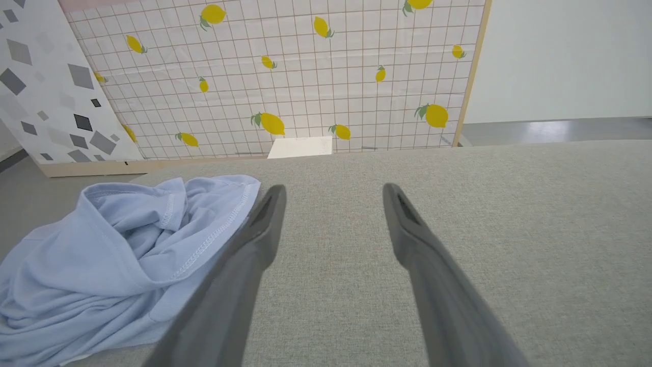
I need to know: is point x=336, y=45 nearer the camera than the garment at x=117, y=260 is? nope
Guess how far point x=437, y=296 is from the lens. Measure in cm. 6.3
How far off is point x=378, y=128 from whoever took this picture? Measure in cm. 93.0
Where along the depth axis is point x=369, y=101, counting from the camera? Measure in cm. 86.9
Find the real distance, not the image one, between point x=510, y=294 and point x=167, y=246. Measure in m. 0.303
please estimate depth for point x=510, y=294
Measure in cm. 20.4
